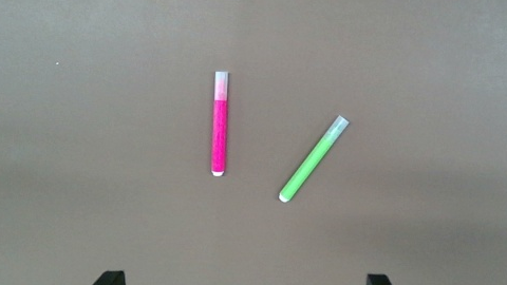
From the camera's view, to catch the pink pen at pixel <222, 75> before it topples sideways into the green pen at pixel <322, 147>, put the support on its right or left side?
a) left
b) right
b)
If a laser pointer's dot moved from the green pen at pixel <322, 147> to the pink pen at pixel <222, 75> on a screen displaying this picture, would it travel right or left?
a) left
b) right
a)
